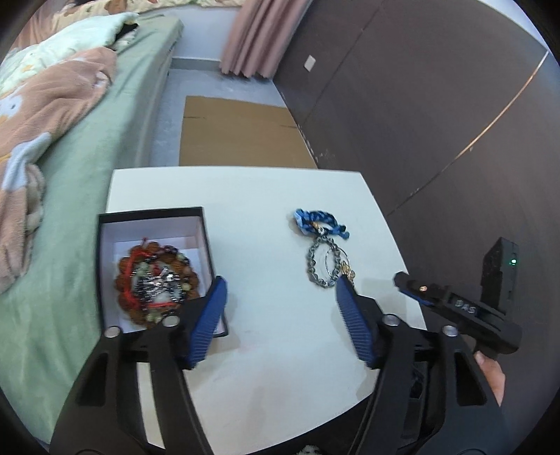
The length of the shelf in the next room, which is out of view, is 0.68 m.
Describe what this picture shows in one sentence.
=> Robot grippers reach over a table holding a box of beaded jewellery and a few loose accessories, beside a bed with blankets.
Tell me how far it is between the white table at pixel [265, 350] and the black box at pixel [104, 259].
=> roughly 186 mm
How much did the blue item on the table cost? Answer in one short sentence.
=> I can't tell its price from the photo.
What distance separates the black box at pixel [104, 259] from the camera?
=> roughly 146 mm
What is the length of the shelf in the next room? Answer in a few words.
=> 0.68 m
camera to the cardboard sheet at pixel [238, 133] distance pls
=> roughly 1031 mm
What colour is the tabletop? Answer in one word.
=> White
